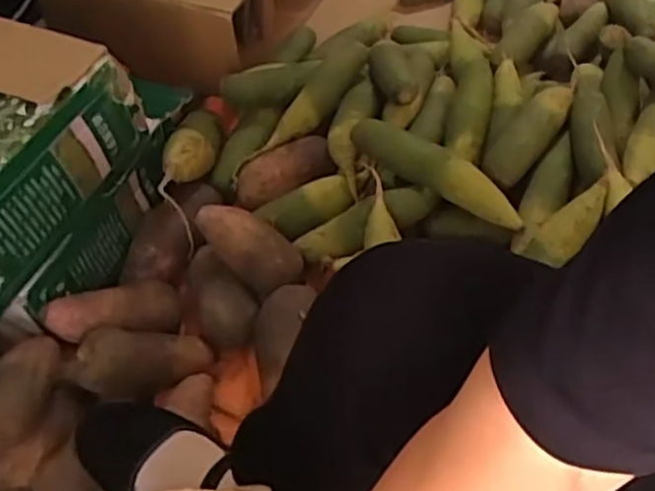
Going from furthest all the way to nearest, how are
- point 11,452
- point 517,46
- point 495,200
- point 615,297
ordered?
point 517,46, point 495,200, point 11,452, point 615,297

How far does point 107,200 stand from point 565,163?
578 millimetres

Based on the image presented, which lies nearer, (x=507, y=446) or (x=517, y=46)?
(x=507, y=446)

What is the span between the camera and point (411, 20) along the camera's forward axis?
4.139ft

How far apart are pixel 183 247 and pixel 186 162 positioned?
10.8 centimetres

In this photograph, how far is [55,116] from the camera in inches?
27.98

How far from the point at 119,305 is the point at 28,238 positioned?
12.4cm

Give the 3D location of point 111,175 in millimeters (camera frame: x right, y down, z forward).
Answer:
(-243, -84, 826)

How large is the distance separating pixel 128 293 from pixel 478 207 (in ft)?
1.390

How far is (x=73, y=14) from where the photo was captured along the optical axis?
1134 millimetres

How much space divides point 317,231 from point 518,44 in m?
0.493

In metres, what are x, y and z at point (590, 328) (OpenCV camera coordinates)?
(0.087, 0.028, 0.218)

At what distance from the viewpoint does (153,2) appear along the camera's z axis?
3.435 ft

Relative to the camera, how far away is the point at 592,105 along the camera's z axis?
0.860 metres

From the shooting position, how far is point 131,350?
2.490 feet

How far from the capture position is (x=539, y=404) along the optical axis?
0.228m

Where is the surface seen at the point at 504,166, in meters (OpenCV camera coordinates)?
(0.235, -0.105, 0.869)

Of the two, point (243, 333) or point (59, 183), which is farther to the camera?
point (243, 333)

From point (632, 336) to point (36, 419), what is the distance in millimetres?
652

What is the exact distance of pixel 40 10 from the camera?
1.143 m

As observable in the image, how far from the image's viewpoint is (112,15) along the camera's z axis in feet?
3.655

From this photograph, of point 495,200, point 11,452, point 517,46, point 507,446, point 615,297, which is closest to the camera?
point 615,297

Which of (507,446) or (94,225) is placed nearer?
(507,446)
